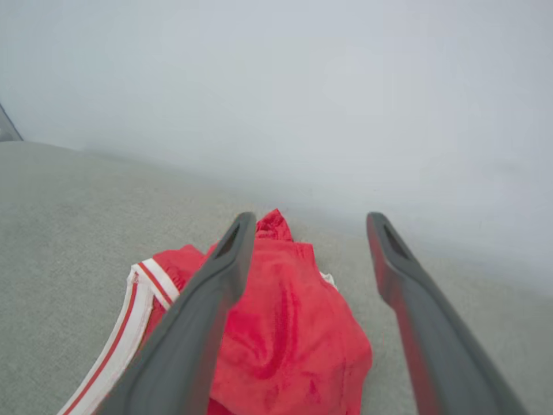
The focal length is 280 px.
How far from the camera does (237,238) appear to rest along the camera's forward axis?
9.5cm

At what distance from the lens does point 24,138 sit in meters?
0.83

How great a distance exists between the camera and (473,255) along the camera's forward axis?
42.6 cm

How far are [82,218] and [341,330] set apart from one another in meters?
0.34

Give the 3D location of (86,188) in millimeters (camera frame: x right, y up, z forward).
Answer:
(-269, 28, 425)

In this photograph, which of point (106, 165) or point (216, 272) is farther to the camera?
point (106, 165)

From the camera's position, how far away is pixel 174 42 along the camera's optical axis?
0.44 m

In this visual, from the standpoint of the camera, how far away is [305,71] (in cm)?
37.9

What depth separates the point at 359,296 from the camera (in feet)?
0.90

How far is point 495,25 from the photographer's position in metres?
0.26

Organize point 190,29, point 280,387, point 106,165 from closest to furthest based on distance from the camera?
point 280,387 < point 190,29 < point 106,165

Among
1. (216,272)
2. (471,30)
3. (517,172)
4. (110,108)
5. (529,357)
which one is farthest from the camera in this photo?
(110,108)

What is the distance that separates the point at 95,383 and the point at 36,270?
15.2 cm

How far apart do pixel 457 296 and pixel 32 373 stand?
0.38 meters

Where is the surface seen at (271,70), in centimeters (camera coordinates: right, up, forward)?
(-0.7, 19.6, 39.8)

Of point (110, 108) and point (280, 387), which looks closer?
point (280, 387)

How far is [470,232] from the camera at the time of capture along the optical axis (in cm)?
40.5

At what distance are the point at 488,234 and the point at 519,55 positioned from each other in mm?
253

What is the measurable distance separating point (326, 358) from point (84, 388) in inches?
7.01

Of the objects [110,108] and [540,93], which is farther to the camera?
[110,108]

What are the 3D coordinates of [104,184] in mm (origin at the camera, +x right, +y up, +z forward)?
(-250, 34, 434)

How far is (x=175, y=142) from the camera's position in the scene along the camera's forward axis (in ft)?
1.86

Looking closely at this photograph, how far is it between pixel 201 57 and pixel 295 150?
19.9cm
